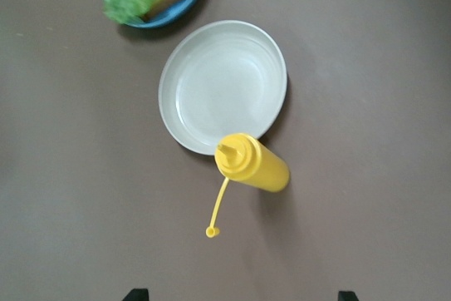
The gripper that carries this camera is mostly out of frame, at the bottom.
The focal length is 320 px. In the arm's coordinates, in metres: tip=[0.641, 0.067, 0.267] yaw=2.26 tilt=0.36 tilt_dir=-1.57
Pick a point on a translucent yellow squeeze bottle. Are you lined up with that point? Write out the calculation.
Translucent yellow squeeze bottle: at (244, 160)
Where the gripper would land: (315, 247)
Gap right in the picture ≈ -0.043 m
Gap up in the picture ≈ 0.092 m
Picture right, in the arm's axes = (cos(yaw), sin(yaw)) = (cos(2.26), sin(2.26)) = (-0.636, 0.772)
Picture up, in the arm's axes = (-sin(yaw), cos(yaw)) = (-0.772, -0.636)
Move = gap right · picture right + gap up · picture up = -0.043 · (-0.636, 0.772) + 0.092 · (-0.772, -0.636) = (-0.044, -0.092) m
New position = tip + move = (0.641, 0.067) + (-0.044, -0.092) = (0.597, -0.025) m
Distance to move = √((-0.044)² + (-0.092)²) = 0.102 m
Lined up (within 0.02 m)? 0.102 ≥ 0.02, so no
